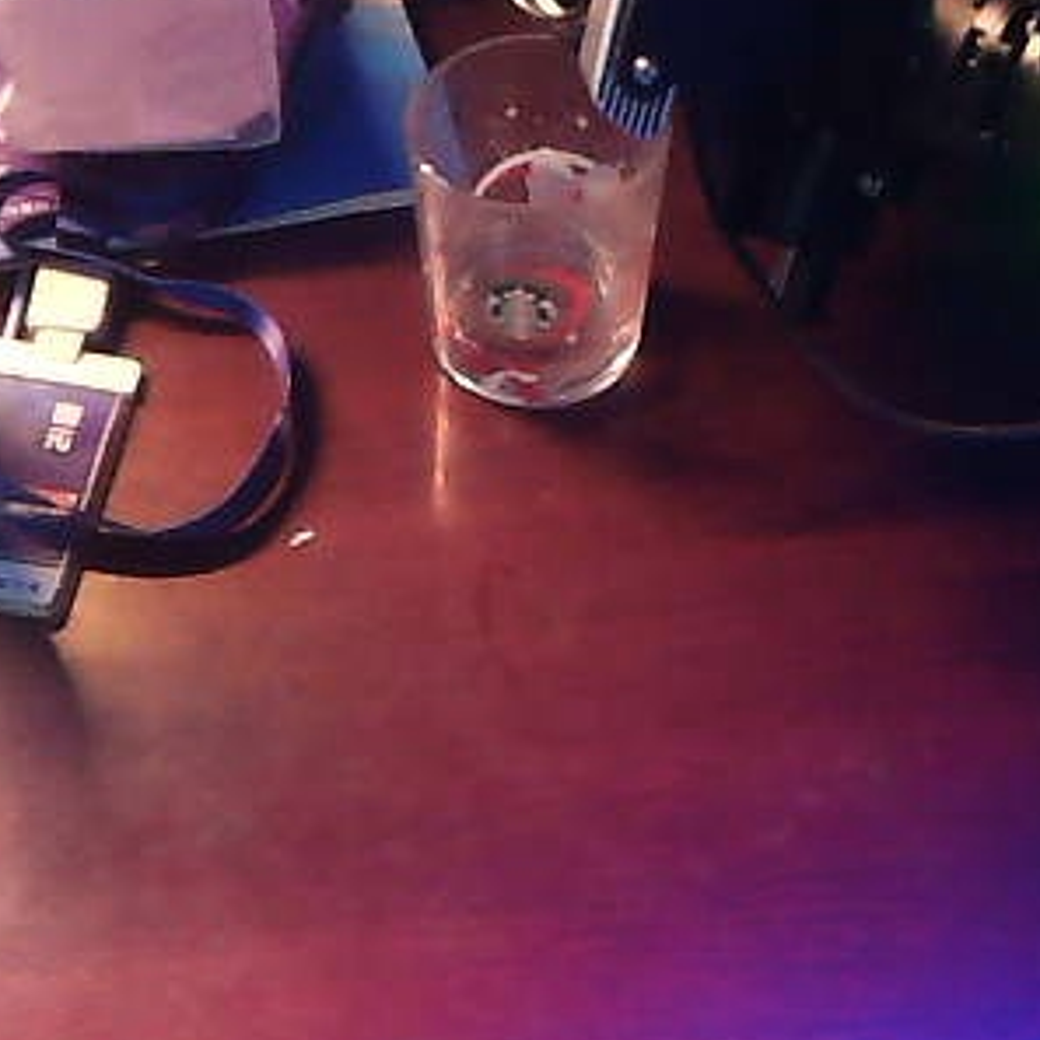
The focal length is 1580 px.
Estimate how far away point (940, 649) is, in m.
0.487
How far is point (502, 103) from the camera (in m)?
0.502
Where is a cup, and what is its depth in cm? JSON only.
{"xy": [541, 274], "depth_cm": 48.1}
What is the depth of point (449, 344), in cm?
52.6
